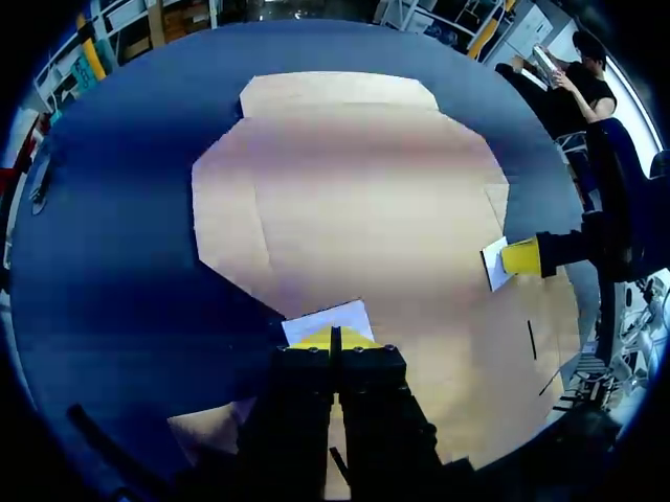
The point at (239, 212) or the point at (372, 91): which one is nearer the camera? Answer in a sentence.
=> The nearer one is the point at (239, 212).
Depth of the point at (250, 220) from the viewer, in centimetres? Tell me briefly.
=> Approximately 11.2 centimeters.
Could you check which is nearer to the camera, the point at (330, 66) or the cardboard seen at (356, 199)? Answer in a sentence.
=> I'd say the cardboard seen at (356, 199).
camera to the point at (297, 263) distance pls
(Unit: centimetres) Tell me briefly.
=> 11.3 centimeters or so.
Now find how far the point at (372, 91) is from the cardboard seen at (356, 199). (Unit: centimetres) Tell me briefly.
=> ~11.6 centimeters
How far from the point at (297, 263) is the point at (250, 220), in centimetres? Tell me briefly.
=> Looks like 3.5 centimeters.
depth from camera for the point at (406, 321)
(Unit: centimetres) Answer in a sentence.
=> I'd estimate 11.7 centimeters.
Judging from the image, how far is the point at (330, 66) from the point at (239, 212), in centimetres? Tell me briefly.
=> Around 17.8 centimeters.
